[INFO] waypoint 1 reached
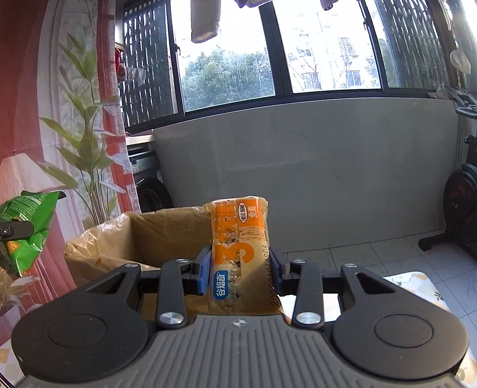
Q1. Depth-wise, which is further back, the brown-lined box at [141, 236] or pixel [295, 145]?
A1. pixel [295, 145]

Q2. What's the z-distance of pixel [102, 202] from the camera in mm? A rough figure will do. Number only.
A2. 725

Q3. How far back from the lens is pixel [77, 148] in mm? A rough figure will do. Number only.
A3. 623

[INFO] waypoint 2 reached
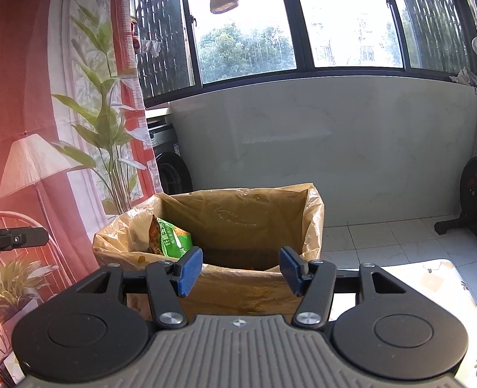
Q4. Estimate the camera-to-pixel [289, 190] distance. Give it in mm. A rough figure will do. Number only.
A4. 364

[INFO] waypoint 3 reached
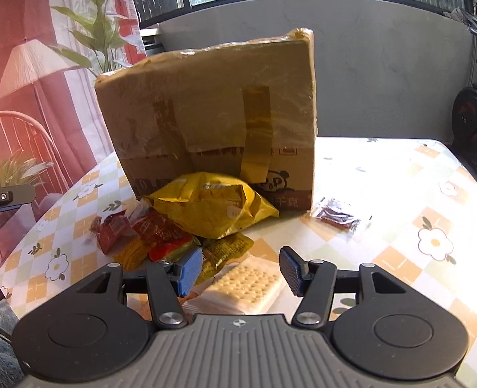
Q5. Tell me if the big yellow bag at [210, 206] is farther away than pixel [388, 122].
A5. Nope.

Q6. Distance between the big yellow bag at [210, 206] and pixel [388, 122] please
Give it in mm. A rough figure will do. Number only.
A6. 1605

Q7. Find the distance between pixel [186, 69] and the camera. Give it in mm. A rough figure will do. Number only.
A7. 214

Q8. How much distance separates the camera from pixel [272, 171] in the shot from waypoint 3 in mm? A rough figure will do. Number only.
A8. 275

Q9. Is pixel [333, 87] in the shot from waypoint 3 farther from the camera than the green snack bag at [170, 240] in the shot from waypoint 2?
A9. Yep.

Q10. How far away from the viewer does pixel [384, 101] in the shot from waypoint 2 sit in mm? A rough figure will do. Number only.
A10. 1119

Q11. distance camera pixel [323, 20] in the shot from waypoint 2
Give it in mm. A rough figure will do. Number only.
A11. 1136

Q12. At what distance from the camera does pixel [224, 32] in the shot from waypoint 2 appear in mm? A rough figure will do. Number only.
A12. 1314

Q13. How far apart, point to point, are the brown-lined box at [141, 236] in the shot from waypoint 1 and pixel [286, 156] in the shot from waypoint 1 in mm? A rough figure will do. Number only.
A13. 1108

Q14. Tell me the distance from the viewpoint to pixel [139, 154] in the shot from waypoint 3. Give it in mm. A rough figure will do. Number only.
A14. 307

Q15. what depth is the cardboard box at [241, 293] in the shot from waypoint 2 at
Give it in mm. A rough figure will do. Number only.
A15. 203

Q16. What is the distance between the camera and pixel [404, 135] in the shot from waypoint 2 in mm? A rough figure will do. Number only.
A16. 1156

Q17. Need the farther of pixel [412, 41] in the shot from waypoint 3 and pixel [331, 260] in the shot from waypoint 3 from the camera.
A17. pixel [412, 41] in the shot from waypoint 3

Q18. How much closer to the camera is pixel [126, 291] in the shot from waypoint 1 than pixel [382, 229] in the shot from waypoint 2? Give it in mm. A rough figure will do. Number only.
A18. 1255

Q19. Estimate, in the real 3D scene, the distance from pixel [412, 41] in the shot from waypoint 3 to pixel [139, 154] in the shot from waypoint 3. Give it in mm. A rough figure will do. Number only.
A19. 1656

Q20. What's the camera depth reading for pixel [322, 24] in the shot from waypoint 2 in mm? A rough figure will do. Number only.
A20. 1152

